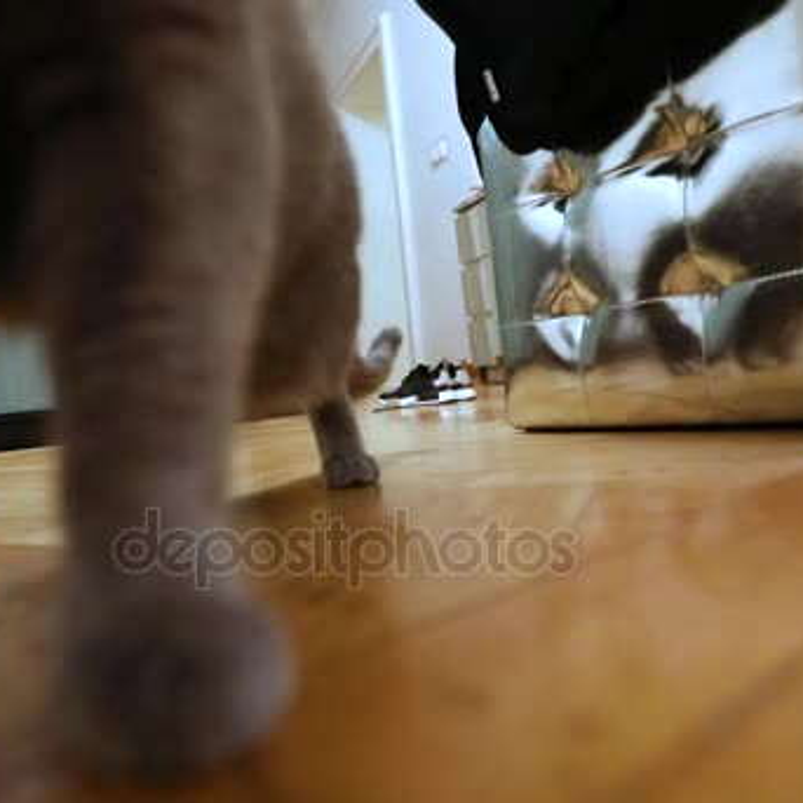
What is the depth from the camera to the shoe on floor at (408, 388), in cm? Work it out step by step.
Opposite edges: (379, 406), (439, 390)
Real size parallel to the image plane ≈ 27.5 cm
Size in pixels = √((439 - 379)² + (406 - 390)²) = 62 px
Focal length ≈ 780 px
Depth = focal length × real size / size in pixels = 780 × 27.5 / 62 = 346.0 cm
